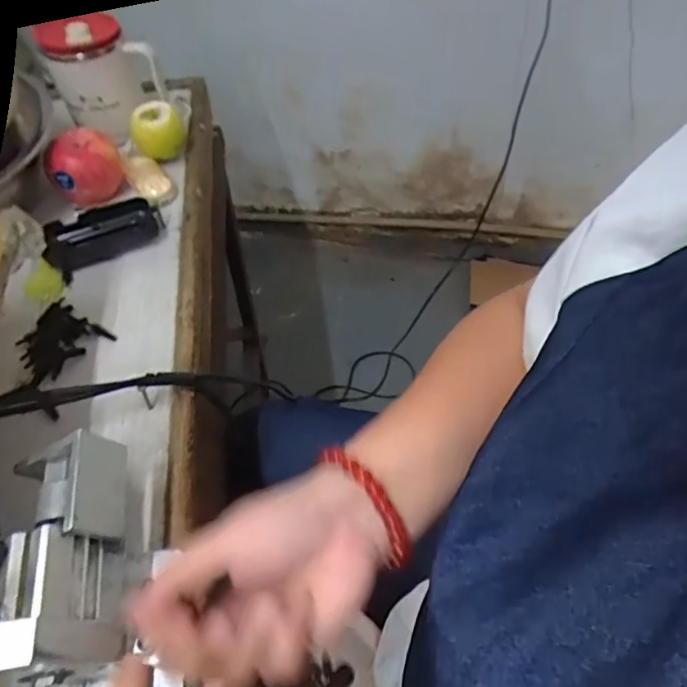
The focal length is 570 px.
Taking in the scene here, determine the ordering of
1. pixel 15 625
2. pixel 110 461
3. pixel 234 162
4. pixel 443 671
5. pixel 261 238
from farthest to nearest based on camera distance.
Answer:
pixel 261 238 → pixel 234 162 → pixel 110 461 → pixel 15 625 → pixel 443 671

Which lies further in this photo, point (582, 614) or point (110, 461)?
point (110, 461)

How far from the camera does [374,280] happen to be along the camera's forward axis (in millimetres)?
1503

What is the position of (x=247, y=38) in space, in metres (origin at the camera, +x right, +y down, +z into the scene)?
(-0.168, -0.537, 1.010)

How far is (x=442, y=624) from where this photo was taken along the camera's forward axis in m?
0.248

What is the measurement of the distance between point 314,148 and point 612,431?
46.67 inches

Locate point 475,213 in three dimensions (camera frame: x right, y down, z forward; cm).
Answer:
(32.4, -31.8, 140.9)

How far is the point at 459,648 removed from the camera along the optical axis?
235 millimetres

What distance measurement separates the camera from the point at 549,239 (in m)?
1.437

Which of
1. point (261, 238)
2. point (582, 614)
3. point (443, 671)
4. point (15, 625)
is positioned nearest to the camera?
point (582, 614)

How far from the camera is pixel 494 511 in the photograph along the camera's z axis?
240mm

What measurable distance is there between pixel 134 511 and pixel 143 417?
0.251ft

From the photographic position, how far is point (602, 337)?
8.65 inches

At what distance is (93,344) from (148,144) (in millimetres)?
247

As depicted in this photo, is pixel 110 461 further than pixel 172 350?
No

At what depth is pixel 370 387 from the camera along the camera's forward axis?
128.1cm

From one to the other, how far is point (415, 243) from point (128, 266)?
1.008 m

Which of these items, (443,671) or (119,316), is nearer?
(443,671)

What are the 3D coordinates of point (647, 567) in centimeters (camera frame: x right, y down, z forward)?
(9.8, 7.2, 18.5)

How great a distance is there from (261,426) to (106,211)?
0.882 feet

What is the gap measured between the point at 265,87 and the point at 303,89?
0.089 metres

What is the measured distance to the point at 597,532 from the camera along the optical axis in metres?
0.200

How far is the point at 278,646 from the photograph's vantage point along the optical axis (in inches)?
10.75
